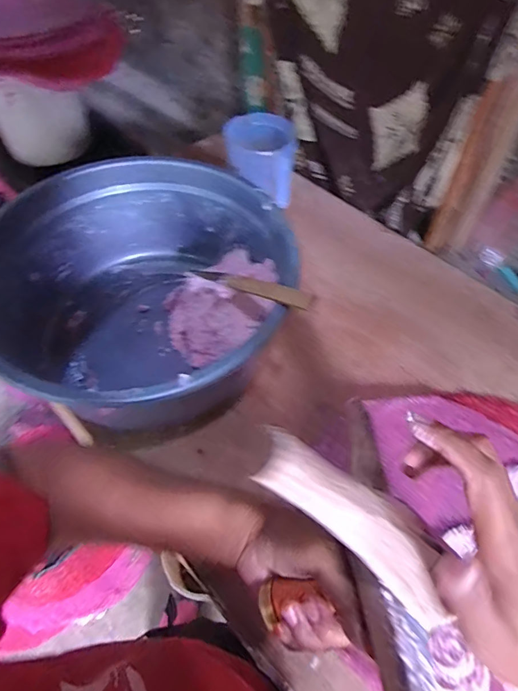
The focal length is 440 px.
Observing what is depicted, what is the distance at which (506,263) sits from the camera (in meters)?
0.868

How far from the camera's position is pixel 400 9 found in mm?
624

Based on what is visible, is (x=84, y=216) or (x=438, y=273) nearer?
(x=84, y=216)

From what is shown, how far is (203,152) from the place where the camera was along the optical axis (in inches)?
39.94

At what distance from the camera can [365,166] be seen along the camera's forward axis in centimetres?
82.5

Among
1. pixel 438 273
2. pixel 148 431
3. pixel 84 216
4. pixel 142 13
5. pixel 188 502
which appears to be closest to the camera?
pixel 188 502

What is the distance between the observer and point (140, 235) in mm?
740

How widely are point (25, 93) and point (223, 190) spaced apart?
0.563 metres

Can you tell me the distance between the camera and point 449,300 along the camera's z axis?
2.443 ft

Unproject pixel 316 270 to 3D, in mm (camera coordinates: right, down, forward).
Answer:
(103, -135, 784)

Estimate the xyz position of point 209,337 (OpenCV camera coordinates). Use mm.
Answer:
(-71, -13, 640)

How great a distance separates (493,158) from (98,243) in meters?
0.698

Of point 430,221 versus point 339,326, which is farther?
point 430,221

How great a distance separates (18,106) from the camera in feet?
3.026

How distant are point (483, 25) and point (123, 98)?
1.016 meters

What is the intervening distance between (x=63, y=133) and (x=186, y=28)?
502 mm

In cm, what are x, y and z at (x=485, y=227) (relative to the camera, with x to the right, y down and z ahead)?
(44.8, -23.4, 86.1)

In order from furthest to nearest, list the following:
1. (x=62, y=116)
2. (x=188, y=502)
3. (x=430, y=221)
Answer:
(x=62, y=116), (x=430, y=221), (x=188, y=502)

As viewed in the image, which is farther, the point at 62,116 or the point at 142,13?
the point at 142,13

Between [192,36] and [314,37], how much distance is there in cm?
67.4

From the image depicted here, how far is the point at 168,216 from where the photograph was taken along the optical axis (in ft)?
2.393

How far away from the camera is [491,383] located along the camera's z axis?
0.655 m

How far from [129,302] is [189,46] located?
0.959 m
